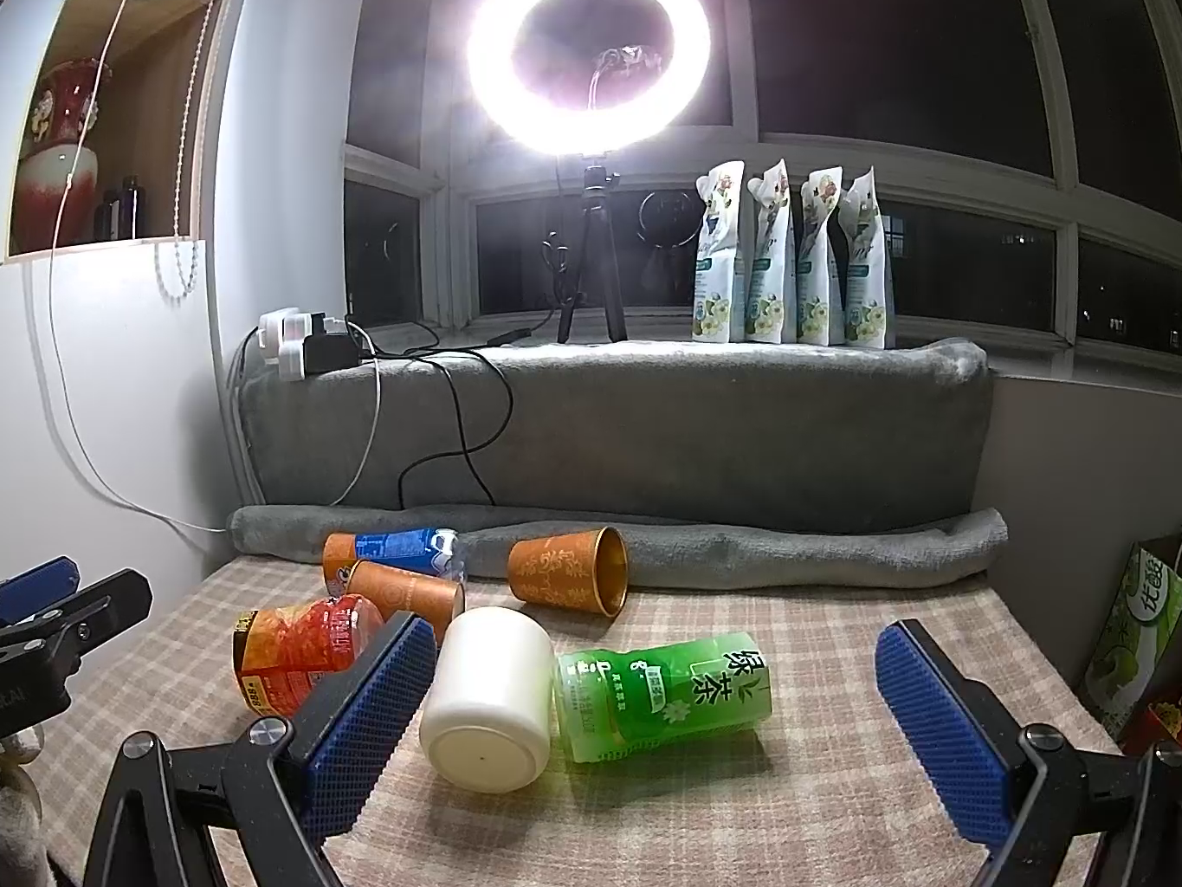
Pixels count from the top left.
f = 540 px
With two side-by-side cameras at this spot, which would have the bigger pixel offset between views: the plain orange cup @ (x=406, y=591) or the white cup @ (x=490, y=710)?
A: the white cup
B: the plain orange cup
A: the white cup
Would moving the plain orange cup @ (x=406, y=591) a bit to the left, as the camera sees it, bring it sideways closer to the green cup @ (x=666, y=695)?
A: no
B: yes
A: no
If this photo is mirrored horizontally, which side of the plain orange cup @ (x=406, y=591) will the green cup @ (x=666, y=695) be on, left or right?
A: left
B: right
A: left
